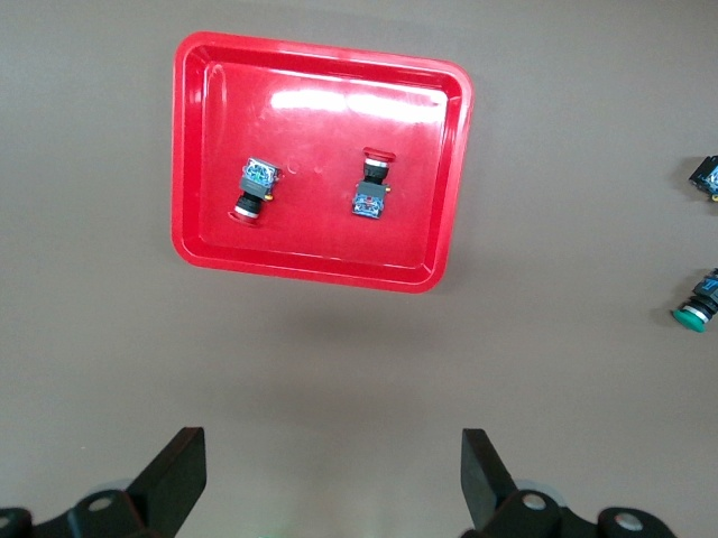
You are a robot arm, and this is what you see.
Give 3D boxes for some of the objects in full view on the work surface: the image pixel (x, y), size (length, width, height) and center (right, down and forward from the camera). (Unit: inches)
1. red plastic tray: [310, 111], [13.0, 10.3, 1.2], [-2.0, -4.6, 20.2] in

